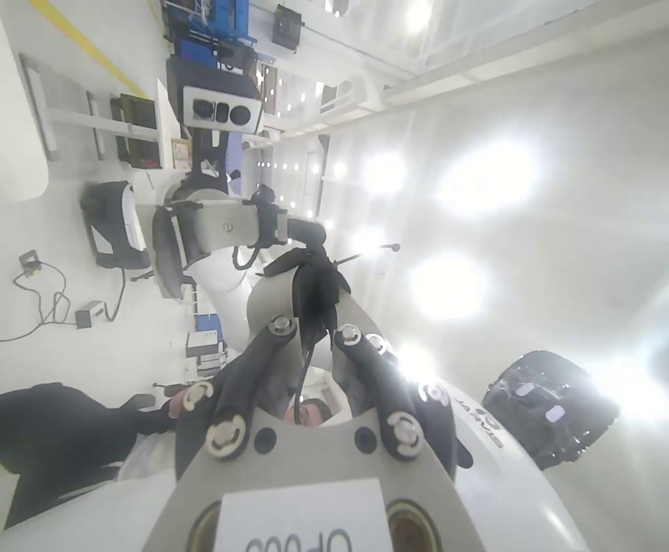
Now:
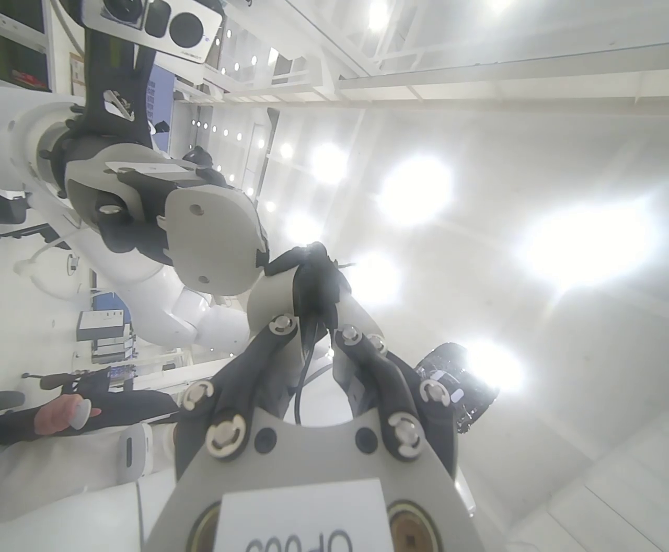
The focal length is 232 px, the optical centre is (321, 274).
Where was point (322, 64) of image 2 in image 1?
[365, 80]
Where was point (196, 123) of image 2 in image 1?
[261, 164]
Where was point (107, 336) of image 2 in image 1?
[207, 353]
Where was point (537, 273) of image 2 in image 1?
out of view
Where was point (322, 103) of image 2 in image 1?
[370, 116]
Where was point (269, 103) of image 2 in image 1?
[320, 130]
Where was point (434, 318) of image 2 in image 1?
[533, 325]
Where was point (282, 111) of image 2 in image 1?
[332, 134]
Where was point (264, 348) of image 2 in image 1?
on the gripper
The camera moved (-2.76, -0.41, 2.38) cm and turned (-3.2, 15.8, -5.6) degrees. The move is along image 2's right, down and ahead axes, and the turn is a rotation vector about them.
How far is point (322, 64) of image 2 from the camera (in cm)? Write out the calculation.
In image 1: (365, 80)
Lens distortion: small
Corrected for the turn = (365, 80) rotated by (3.2, -15.8, 5.6) degrees = (321, 65)
Disparity in x = 321 - 322 = -1 px, too small to triangulate
Estimated depth ≈ 463.9 cm
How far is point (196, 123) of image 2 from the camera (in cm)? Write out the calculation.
In image 1: (261, 164)
Lens distortion: small
Corrected for the turn = (261, 164) rotated by (3.2, -15.8, 5.6) degrees = (196, 124)
Disparity in y = 124 - 123 = 1 px, too small to triangulate
Estimated depth ≈ 673.8 cm
